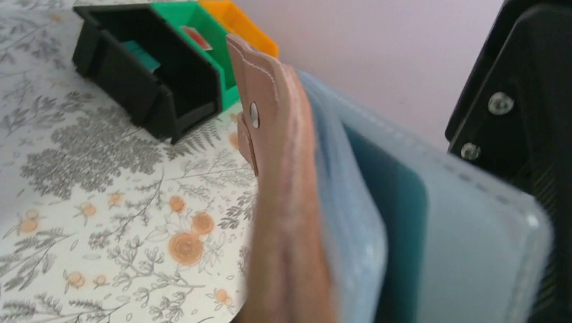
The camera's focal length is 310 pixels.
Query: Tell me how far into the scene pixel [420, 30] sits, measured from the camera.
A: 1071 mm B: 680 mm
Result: B: 680 mm
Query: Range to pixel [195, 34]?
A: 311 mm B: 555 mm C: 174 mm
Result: B: 555 mm
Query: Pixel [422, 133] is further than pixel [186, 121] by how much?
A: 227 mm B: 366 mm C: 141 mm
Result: B: 366 mm
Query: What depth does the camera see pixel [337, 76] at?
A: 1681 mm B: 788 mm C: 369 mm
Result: B: 788 mm
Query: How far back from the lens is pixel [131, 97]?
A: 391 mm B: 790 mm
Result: A: 391 mm
